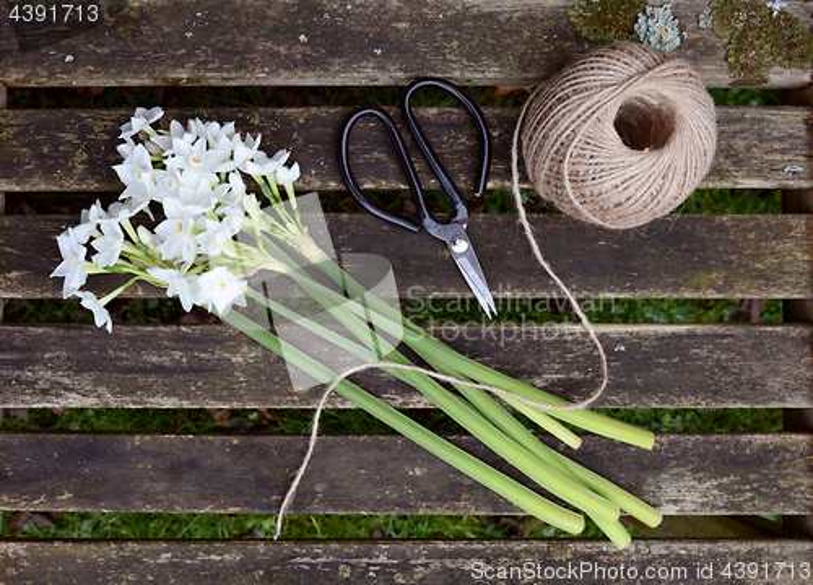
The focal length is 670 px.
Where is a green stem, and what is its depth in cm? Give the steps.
Pixel: (475, 420)
Endpoints: (299, 283), (615, 517)
Span in pixels = sqrt((615 - 299)^2 + (517 - 283)^2) = 393 px
Physical span ≈ 25.4 cm
Distance from the camera = focal length * physical span / span in pixels = 670 * 25.4 / 393 = 43.3 cm
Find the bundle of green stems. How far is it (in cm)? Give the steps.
Pixel: (451, 403)
Endpoints: (243, 251), (656, 524)
Span in pixels = sqrt((656 - 243)^2 + (524 - 251)^2) = 495 px
Physical span ≈ 32.4 cm
Distance from the camera = focal length * physical span / span in pixels = 670 * 32.4 / 495 = 43.9 cm
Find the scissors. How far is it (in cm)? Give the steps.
Pixel: (446, 182)
Endpoints: (378, 108), (491, 316)
Span in pixels = sqrt((491 - 378)^2 + (316 - 108)^2) = 237 px
Physical span ≈ 15.9 cm
Distance from the camera = focal length * physical span / span in pixels = 670 * 15.9 / 237 = 44.9 cm
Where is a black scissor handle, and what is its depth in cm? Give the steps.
Pixel: (433, 156)
Endpoints: (426, 80), (467, 216)
Span in pixels = sqrt((467 - 426)^2 + (216 - 80)^2) = 142 px
Physical span ≈ 9.5 cm
Distance from the camera = focal length * physical span / span in pixels = 670 * 9.5 / 142 = 44.8 cm
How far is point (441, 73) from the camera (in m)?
0.466
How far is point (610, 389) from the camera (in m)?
0.471
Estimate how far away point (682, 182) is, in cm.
40.5
